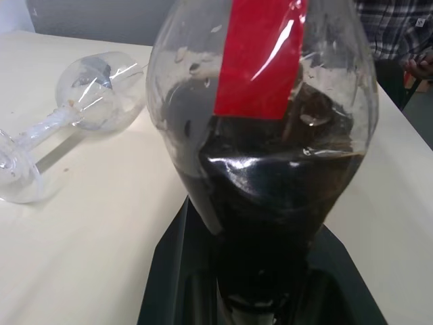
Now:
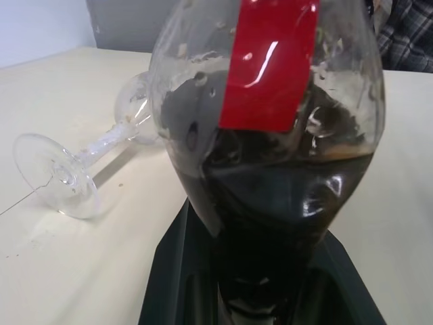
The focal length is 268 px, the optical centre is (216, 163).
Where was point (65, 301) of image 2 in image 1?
[7, 283]
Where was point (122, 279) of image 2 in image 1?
[68, 258]
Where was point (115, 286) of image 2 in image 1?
[61, 264]
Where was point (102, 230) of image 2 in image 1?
[46, 214]
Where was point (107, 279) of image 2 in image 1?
[52, 259]
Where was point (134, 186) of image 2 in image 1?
[80, 171]
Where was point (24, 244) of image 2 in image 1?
out of view
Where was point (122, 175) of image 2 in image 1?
[67, 160]
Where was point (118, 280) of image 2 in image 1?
[65, 259]
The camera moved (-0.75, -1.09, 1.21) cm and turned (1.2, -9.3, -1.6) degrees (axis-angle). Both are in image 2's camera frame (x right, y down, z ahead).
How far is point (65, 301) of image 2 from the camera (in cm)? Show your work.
Match in image 1: (7, 283)
Lens distortion: small
Corrected for the turn = (7, 283) rotated by (-1.2, 9.3, 1.6) degrees = (65, 272)
Disparity in y = 272 - 301 = -29 px
Pixels from centre = 272 - 163 = 109 px
Depth = (focal length * move down - pixels from centre * move ahead) / disparity = (268 * (-1.09) - 109 * 1.21) / (-29) = (-292.12 - 131.89) / (-29) = -424.01 / (-29) = 14.6 cm
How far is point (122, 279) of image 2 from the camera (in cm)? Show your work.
Match in image 1: (68, 258)
Lens distortion: small
Corrected for the turn = (68, 258) rotated by (-1.2, 9.3, 1.6) degrees = (117, 254)
Disparity in y = 254 - 279 = -25 px
Pixels from centre = 254 - 163 = 91 px
Depth = (focal length * move down - pixels from centre * move ahead) / disparity = (268 * (-1.09) - 91 * 1.21) / (-25) = (-292.12 - 110.11) / (-25) = -402.23 / (-25) = 16.1 cm
